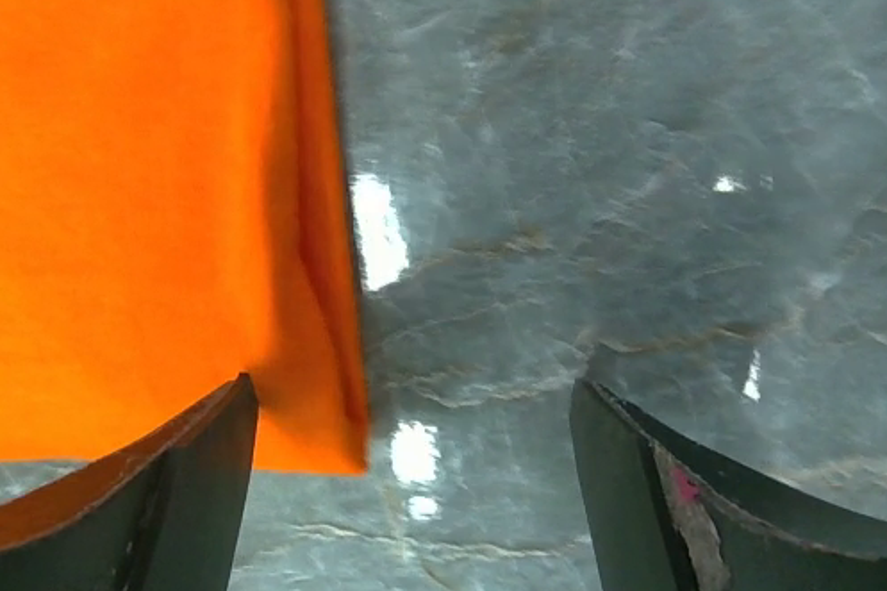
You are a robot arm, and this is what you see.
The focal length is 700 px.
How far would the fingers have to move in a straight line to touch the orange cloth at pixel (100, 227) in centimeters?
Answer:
Roughly 7.7 centimeters.
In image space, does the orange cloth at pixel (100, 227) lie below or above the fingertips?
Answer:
Above.
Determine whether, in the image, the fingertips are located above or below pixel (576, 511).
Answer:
Above.
